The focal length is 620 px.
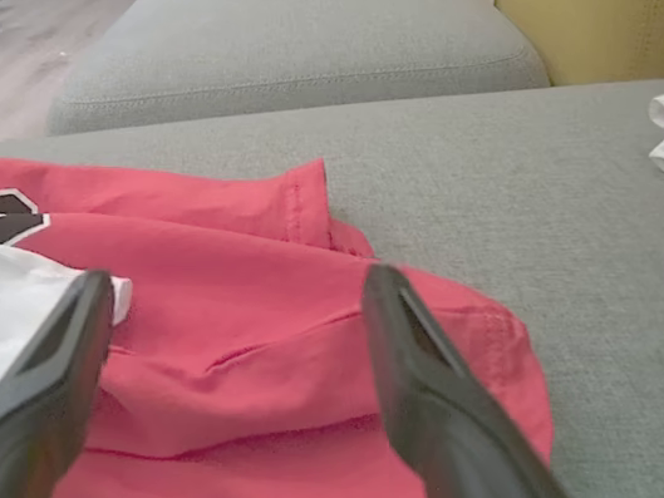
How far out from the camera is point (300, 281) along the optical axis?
8.87 inches

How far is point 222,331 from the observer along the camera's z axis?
8.32 inches

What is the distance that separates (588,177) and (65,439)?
0.304m

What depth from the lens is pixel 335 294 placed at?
0.224 meters

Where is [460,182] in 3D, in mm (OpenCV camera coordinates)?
(64, -34, 327)

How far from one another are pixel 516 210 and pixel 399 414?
0.233 m

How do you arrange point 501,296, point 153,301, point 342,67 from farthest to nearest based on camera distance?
point 342,67, point 501,296, point 153,301

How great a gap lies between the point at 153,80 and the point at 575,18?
0.433 metres

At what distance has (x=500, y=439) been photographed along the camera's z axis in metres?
0.074

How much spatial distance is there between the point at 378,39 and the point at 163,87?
0.234 metres

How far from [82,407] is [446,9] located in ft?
2.452

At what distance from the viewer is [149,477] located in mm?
175

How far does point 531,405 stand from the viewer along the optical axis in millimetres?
193

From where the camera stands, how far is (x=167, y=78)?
2.110 ft

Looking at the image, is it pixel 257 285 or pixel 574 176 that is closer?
pixel 257 285

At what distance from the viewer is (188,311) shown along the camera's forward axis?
21.7 cm

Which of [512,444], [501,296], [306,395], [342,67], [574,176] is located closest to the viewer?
[512,444]

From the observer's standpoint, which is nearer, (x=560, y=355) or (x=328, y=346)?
(x=328, y=346)

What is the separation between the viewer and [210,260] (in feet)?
0.741

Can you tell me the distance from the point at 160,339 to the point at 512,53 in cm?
57.3

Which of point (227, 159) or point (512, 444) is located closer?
point (512, 444)

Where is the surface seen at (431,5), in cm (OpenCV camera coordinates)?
(11.5, -28.9, 75.2)

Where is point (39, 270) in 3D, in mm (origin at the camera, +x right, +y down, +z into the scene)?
(-109, 8, 217)
